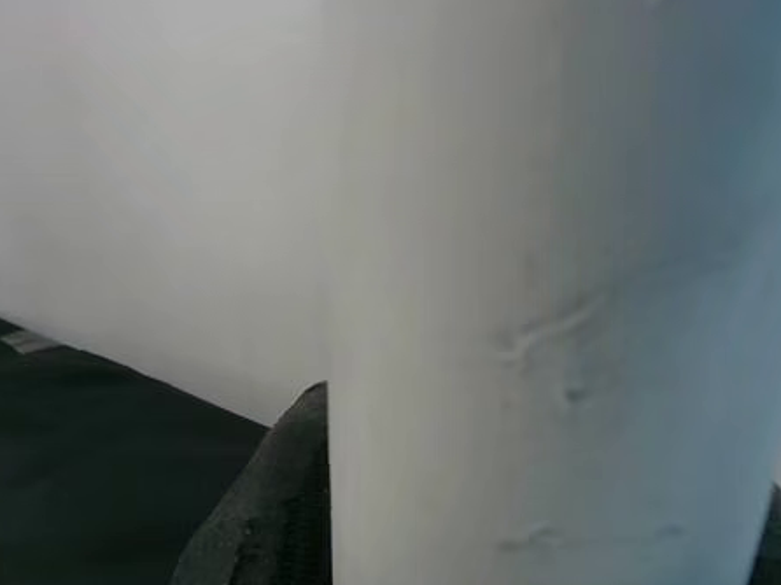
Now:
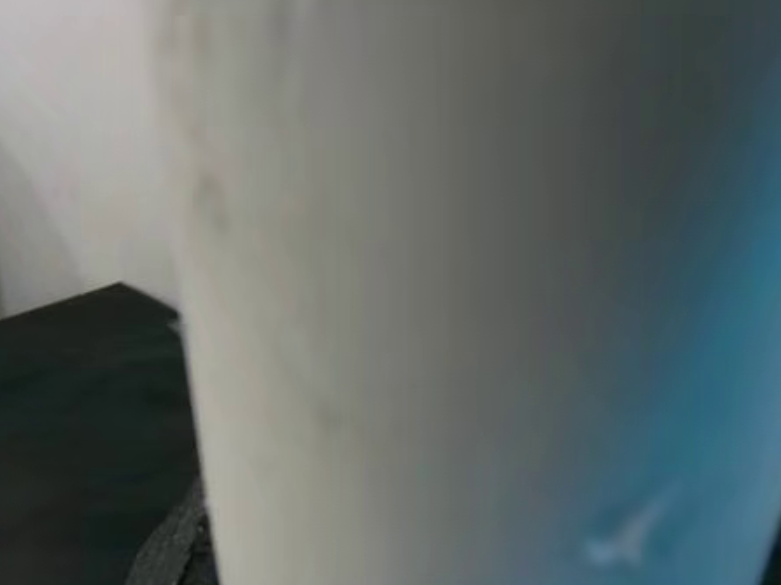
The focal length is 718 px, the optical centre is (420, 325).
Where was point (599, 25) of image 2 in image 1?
out of view
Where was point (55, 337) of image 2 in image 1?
out of view
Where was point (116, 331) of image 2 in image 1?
out of view
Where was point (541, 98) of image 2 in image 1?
out of view
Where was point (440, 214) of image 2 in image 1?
out of view
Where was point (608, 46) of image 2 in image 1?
out of view
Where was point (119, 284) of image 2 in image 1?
out of view
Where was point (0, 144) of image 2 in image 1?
out of view
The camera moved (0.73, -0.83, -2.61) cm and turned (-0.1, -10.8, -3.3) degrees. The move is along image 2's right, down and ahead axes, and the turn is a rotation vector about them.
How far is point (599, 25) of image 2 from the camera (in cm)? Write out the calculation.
In image 1: out of view, so can't triangulate
Depth by eye ≈ 4.3 cm
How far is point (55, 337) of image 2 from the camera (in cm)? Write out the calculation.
In image 1: out of view, so can't triangulate
Depth by eye ≈ 81.5 cm
